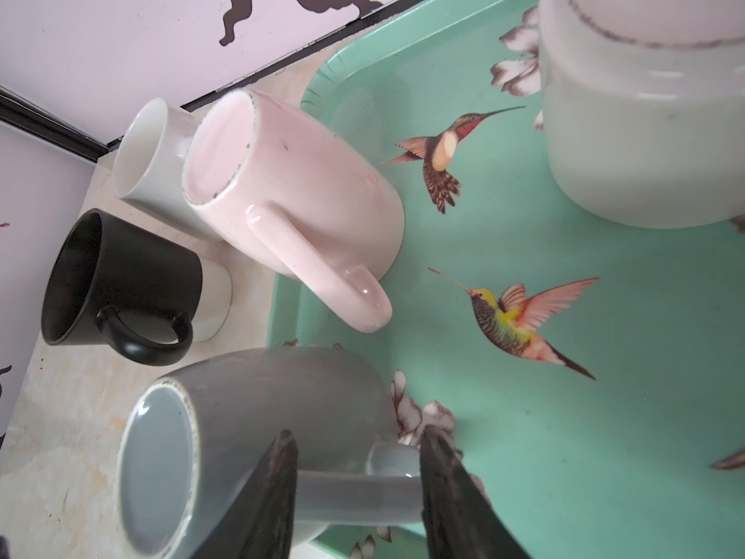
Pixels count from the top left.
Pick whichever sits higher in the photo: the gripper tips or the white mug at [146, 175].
In the photo, the white mug at [146, 175] appears higher than the gripper tips.

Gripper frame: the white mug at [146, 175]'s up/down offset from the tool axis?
Moving 1.6 inches up aligns it.

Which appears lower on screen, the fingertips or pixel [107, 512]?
In the camera image, pixel [107, 512] appears lower than the fingertips.

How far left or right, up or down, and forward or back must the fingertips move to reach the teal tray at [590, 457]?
3.7 inches right, 1.2 inches down and 0.6 inches forward in the gripper frame.

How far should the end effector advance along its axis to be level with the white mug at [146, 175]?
6.5 inches from the fingertips.

